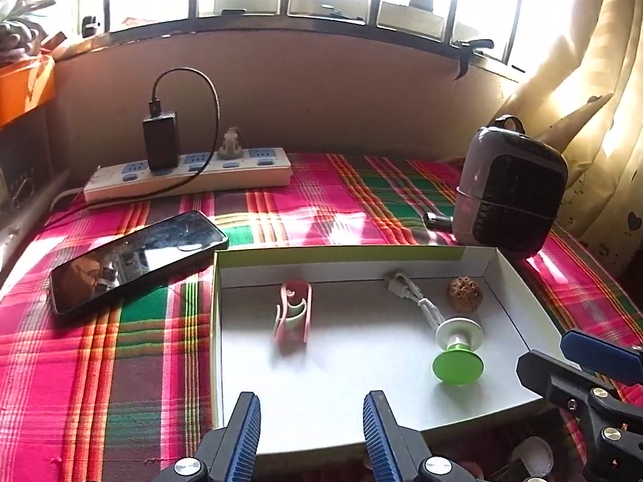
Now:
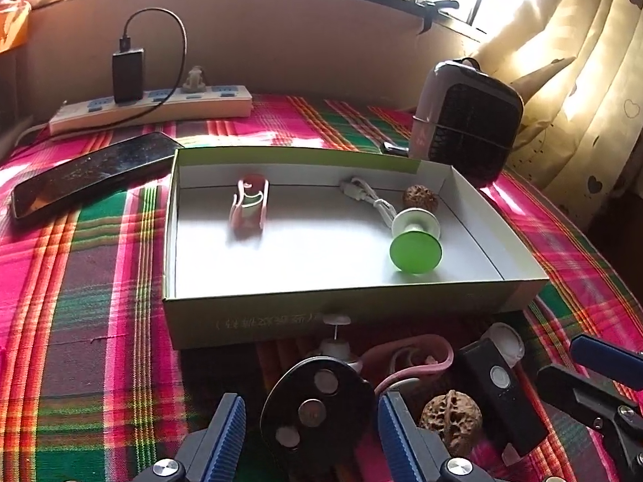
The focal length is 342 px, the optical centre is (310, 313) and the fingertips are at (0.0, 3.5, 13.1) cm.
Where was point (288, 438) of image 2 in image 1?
out of view
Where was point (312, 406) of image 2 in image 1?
out of view
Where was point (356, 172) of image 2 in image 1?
[399, 266]
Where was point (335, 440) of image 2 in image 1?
out of view
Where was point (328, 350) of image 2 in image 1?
out of view
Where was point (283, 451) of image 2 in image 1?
out of view
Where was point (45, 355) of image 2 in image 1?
[101, 471]
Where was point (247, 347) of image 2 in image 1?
[295, 479]
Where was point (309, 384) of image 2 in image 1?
out of view
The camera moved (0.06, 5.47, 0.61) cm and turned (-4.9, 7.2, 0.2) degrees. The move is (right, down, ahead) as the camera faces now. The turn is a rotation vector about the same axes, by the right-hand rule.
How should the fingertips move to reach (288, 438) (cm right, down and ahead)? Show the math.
Same point in image 1: out of view, so can't triangulate
Depth by eye ≈ 12.6 cm
Right of the camera ≈ -0.9 cm
Down from the camera ≈ 4.8 cm
From the fingertips = (right, down, depth) - fingertips = (-0.9, 4.8, 12.6) - (0.0, 3.5, 13.1) = (-0.9, 1.3, -0.5) cm
Between the fingers? maybe
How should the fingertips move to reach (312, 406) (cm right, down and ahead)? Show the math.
Same point in image 1: out of view, so can't triangulate
Depth by eye ≈ 12.2 cm
Right of the camera = (x - centre x) · depth / focal length = (312 - 310) · 12.2 / 342 = 0.1 cm
Down from the camera = (y - centre y) · depth / focal length = (406 - 313) · 12.2 / 342 = 3.3 cm
From the fingertips = (right, down, depth) - fingertips = (0.1, 3.3, 12.2) - (0.0, 3.5, 13.1) = (0.1, -0.2, -0.9) cm
Between the fingers? yes
